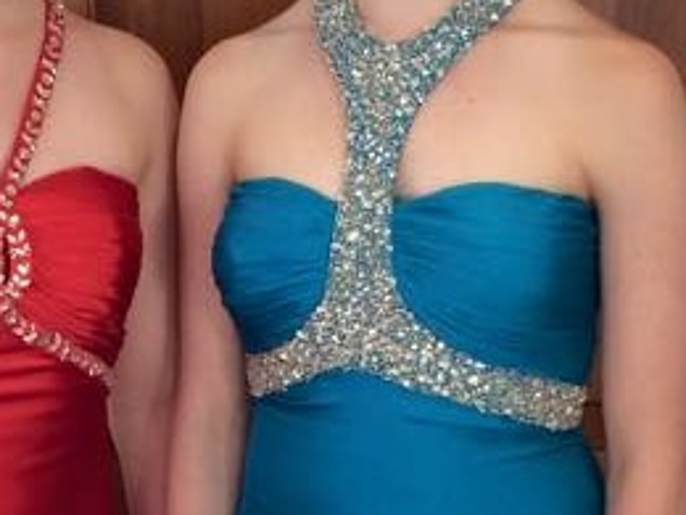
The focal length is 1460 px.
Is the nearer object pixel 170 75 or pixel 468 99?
pixel 468 99

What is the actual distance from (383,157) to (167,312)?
0.31m

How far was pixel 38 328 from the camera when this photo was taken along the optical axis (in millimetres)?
1169

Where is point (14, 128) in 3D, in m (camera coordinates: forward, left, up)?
(1.19, 0.27, 0.11)

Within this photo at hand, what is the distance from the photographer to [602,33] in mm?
1170

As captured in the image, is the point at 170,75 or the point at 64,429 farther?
the point at 170,75

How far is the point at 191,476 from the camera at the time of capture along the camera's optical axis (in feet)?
4.12

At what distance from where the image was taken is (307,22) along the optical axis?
4.09 feet

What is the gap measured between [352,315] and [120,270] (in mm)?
204

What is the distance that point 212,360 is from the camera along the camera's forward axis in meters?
1.26

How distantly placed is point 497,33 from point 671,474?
1.20ft

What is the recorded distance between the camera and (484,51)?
1170mm

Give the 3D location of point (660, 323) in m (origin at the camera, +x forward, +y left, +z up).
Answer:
(1.15, -0.24, -0.05)

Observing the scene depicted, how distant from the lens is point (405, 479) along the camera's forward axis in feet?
3.81

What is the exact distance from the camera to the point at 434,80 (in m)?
1.17

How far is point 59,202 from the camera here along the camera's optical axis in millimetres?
1171

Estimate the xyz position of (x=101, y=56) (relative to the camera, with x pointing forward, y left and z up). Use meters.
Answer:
(1.27, 0.21, 0.18)

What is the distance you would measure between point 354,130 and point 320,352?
176 mm

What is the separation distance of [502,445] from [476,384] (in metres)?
0.05

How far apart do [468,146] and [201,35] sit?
48 centimetres
